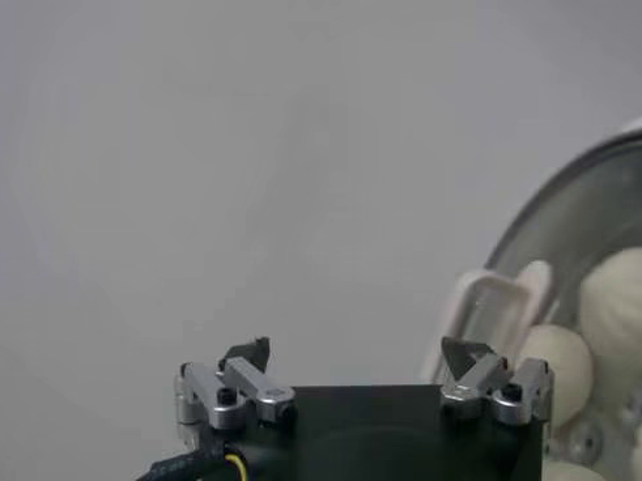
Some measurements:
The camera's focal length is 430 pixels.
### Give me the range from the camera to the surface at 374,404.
Close to 0.161 m.

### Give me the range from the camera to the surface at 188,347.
Close to 0.567 m.

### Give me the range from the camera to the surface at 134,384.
Close to 0.563 m.

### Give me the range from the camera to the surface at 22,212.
Close to 0.553 m.

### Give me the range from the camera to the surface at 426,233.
Close to 0.580 m.

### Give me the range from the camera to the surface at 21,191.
Close to 0.552 m.

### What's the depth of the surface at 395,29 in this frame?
Depth: 0.584 m.

